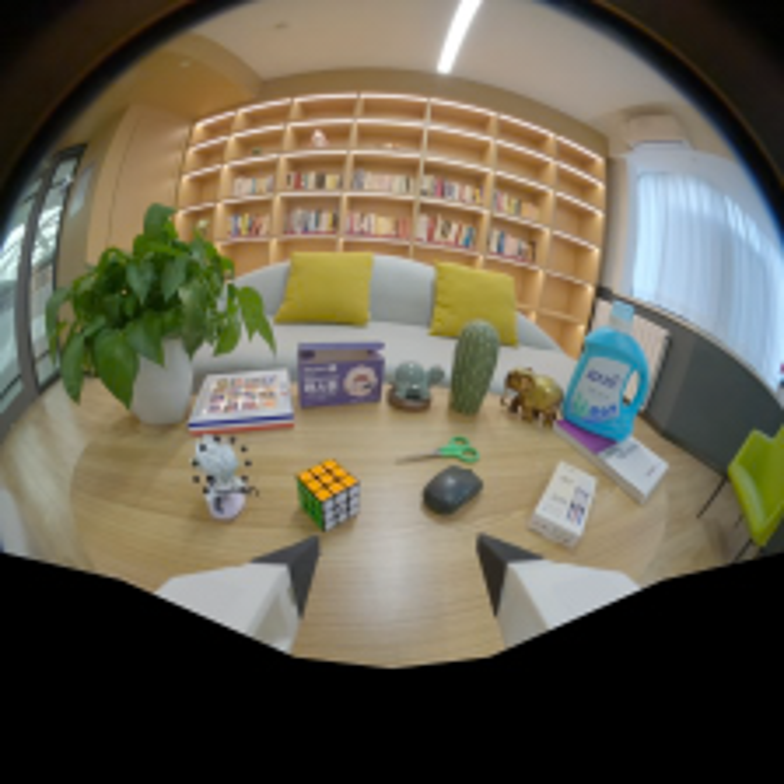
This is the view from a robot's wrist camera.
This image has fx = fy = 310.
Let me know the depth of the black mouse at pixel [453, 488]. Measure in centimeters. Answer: 36.4 cm.
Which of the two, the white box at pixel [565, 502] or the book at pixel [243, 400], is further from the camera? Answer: The book.
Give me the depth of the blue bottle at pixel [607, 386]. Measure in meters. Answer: 0.494 m.
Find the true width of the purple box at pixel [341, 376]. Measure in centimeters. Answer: 15.5 cm.
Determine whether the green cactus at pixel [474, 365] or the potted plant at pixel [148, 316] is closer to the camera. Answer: The potted plant.
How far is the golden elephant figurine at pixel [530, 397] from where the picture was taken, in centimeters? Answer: 57.0 cm.
